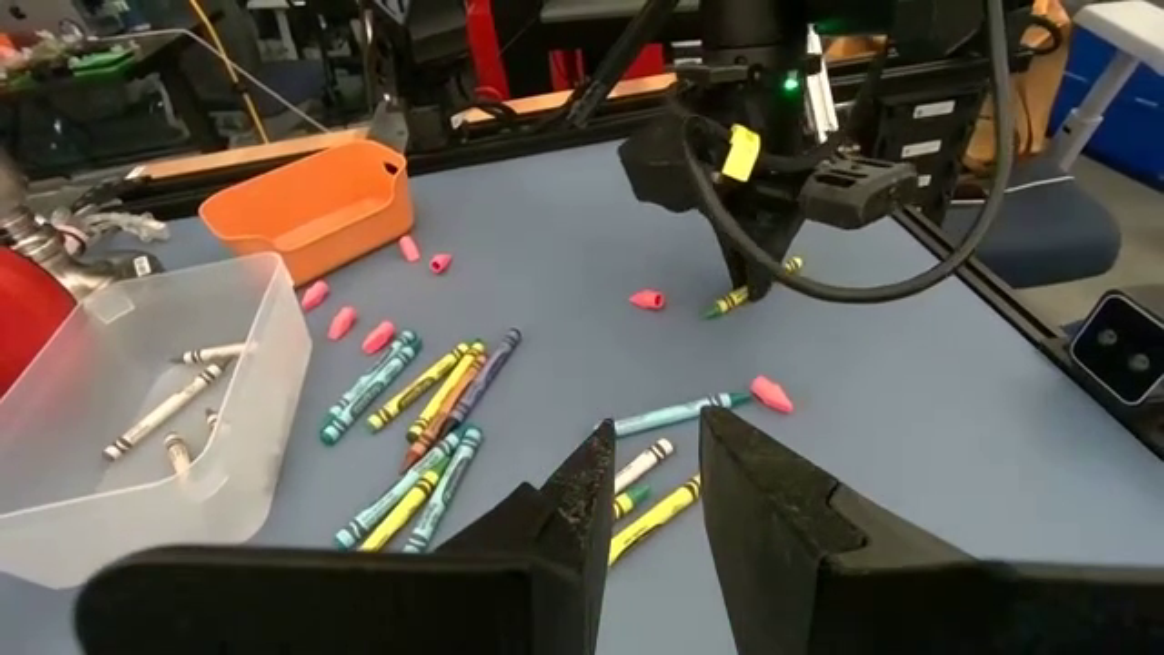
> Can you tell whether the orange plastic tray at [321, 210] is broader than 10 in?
Nope.
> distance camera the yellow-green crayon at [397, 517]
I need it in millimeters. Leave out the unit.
290
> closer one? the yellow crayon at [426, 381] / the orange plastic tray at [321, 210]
yellow crayon
